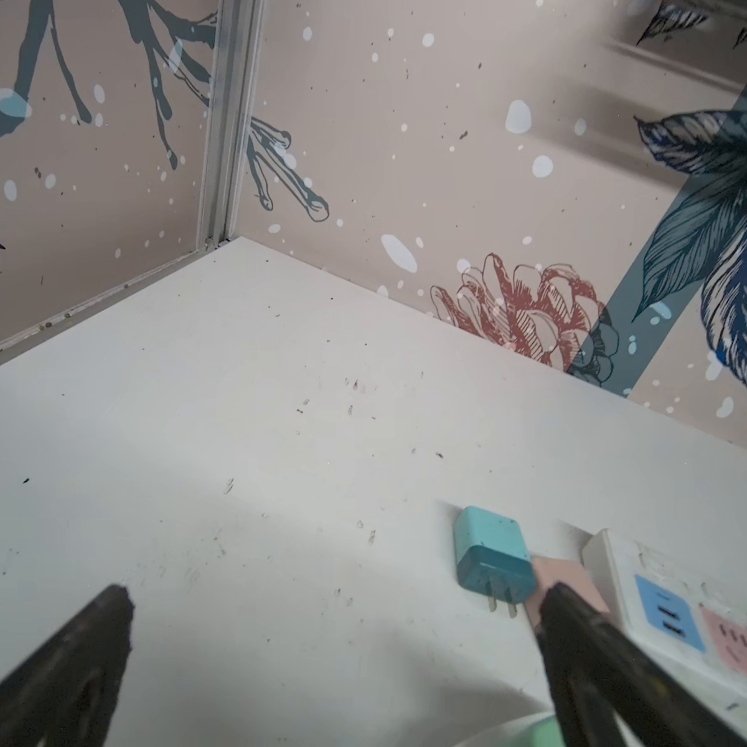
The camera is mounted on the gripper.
After a top-bottom mirror of this image, would the teal plug sit in the left or right half?
Answer: right
Which direction, right or left, would a camera pan that heads away from the teal plug?
Answer: left
